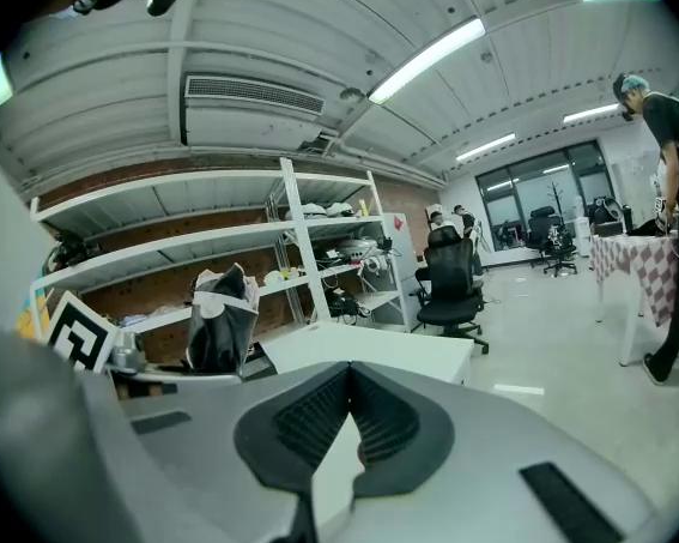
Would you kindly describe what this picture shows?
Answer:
A wide-angle view from a gripper shows a workshop-like room with white metal shelving, black office chairs, a few people and a table with a checkered cloth.
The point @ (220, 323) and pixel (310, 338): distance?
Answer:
669 millimetres
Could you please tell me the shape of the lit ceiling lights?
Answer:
Long, narrow rectangles
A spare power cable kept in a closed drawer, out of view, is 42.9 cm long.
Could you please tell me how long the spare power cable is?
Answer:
42.9 cm
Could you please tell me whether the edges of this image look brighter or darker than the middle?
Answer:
Darker, especially in the corners
